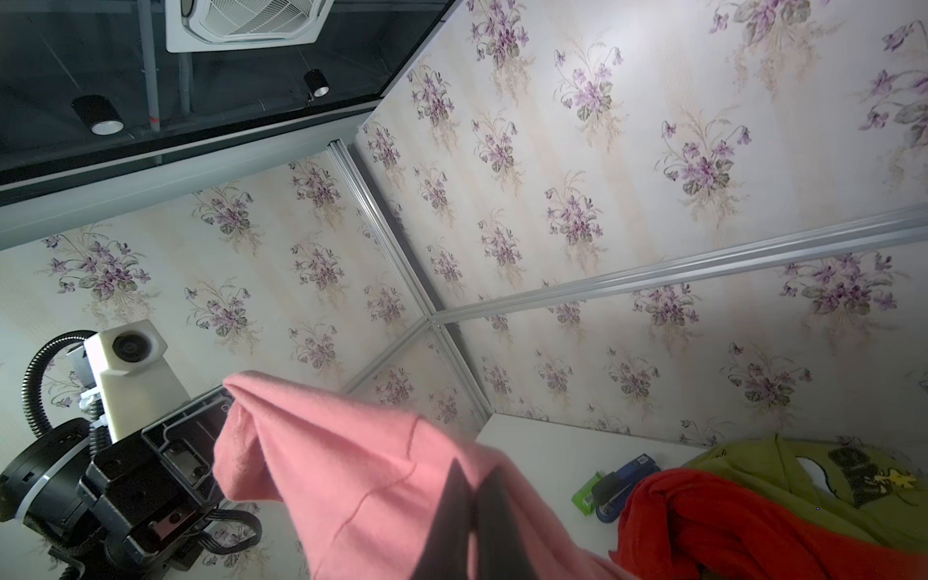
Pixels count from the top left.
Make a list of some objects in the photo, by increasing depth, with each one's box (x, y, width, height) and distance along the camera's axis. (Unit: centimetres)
1. red cloth: [610, 468, 318, 112]; 49.9 cm
2. dark blue object: [591, 454, 69, 69]; 63.5 cm
3. bright green object: [572, 472, 32, 43]; 68.9 cm
4. black ceiling spotlight: [72, 95, 52, 40]; 186.8 cm

